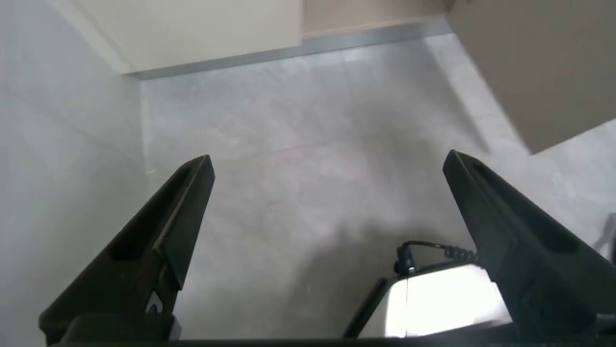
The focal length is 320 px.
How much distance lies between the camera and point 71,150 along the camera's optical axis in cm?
52.8

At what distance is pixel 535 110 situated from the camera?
639 millimetres

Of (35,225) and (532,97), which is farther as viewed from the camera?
(532,97)

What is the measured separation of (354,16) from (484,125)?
44.7 cm

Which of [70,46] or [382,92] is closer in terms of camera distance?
[70,46]

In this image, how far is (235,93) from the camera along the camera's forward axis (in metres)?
0.85

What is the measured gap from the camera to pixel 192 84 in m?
0.85

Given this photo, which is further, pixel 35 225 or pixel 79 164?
pixel 79 164

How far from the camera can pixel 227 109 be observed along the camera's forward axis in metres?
0.84

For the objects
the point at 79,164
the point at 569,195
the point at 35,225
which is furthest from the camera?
the point at 569,195

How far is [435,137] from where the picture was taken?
2.715ft

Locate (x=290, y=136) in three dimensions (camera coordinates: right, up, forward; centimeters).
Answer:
(-4.4, 10.5, 82.3)

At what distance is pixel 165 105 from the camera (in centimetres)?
83.2

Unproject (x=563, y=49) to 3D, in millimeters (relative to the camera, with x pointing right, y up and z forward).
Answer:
(453, 224, 547)

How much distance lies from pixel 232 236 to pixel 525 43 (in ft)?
2.44

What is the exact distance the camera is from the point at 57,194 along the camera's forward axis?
18.95 inches

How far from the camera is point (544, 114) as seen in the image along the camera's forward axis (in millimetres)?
624

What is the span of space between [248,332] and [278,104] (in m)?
0.56

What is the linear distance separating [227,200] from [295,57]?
442 millimetres

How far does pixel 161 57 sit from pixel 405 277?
0.68 metres

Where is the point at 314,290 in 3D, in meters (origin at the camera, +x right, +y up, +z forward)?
(0.017, -0.262, 0.724)

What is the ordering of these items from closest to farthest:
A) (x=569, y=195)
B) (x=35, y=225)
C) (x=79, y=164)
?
(x=35, y=225), (x=79, y=164), (x=569, y=195)

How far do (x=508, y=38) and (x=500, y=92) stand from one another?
116mm
